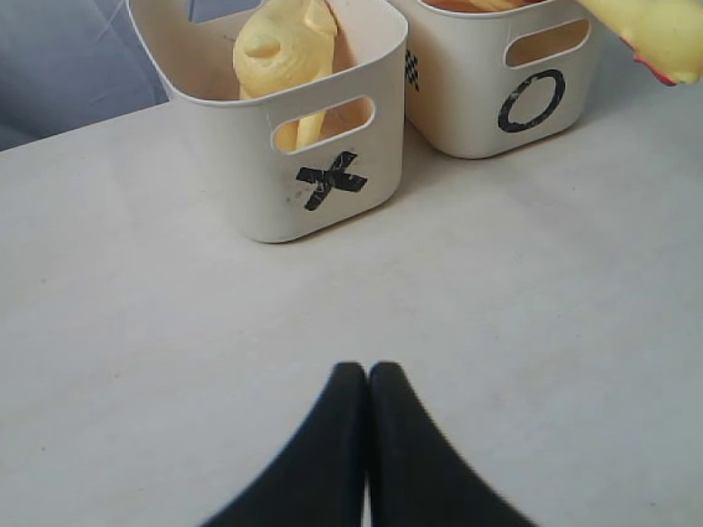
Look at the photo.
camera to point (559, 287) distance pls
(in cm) around 44.6 cm
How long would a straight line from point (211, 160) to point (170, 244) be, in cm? around 10.3 cm
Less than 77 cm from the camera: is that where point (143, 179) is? yes
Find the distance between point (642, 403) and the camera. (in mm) around 381 mm
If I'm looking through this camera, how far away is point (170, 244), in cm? around 51.3 cm
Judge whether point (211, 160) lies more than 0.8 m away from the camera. no
